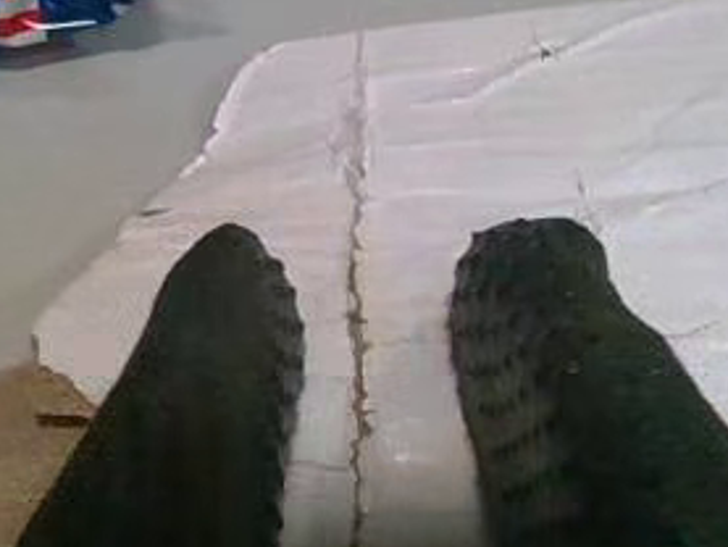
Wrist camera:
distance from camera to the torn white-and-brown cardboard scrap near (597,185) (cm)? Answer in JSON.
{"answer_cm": 12.7}
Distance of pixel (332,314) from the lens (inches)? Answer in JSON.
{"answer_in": 4.5}
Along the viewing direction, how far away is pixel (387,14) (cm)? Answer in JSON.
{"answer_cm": 16.5}
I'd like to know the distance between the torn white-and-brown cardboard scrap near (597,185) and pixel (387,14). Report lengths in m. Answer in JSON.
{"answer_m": 0.054}
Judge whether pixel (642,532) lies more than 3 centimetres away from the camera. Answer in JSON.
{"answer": true}
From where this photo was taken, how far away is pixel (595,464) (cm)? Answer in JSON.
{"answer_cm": 7.4}
